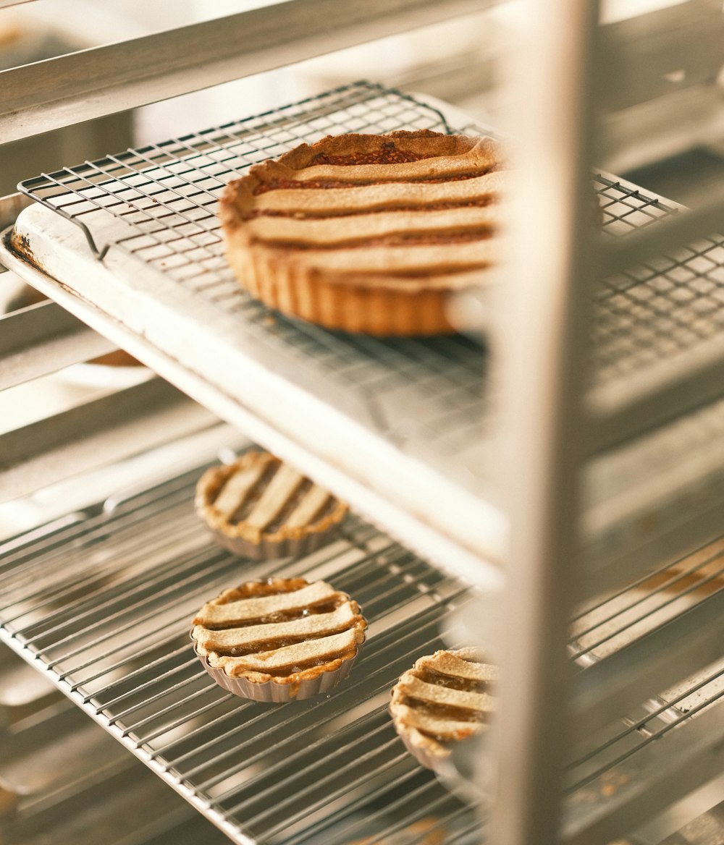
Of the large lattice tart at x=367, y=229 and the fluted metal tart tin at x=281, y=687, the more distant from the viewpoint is the fluted metal tart tin.
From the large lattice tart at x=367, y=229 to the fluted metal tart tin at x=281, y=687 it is 353 mm.
